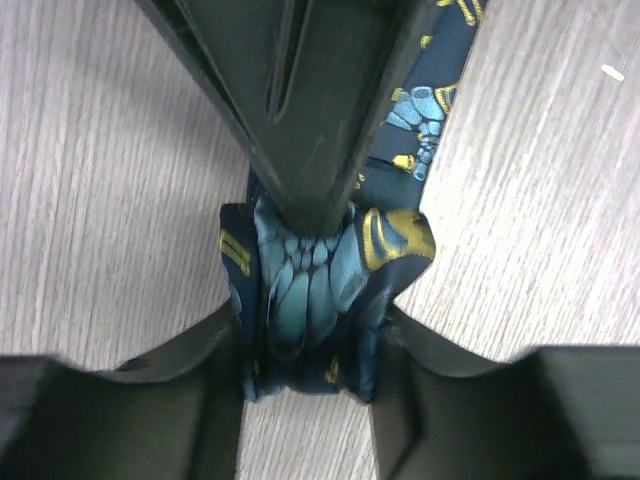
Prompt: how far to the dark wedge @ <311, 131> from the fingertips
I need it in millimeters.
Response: 76

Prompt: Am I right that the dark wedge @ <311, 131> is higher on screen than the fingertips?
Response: yes

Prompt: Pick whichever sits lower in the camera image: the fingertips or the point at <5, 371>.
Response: the point at <5, 371>

